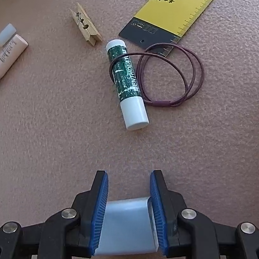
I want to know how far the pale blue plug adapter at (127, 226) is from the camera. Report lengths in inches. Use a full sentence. Seen from the camera, the pale blue plug adapter at (127, 226) lies at a depth of 4.2 inches.
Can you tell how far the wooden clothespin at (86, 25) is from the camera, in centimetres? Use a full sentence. The depth of the wooden clothespin at (86, 25) is 15.8 centimetres.
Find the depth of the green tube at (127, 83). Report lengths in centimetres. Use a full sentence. Looking through the camera, the green tube at (127, 83) is about 13.0 centimetres away.
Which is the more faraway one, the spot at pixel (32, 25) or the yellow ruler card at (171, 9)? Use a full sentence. Checking the spot at pixel (32, 25) against the yellow ruler card at (171, 9), the farther from the camera turns out to be the spot at pixel (32, 25).
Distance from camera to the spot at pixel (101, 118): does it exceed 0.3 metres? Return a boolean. False
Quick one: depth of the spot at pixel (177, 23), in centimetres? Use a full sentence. The estimated depth of the spot at pixel (177, 23) from the camera is 14.4 centimetres.
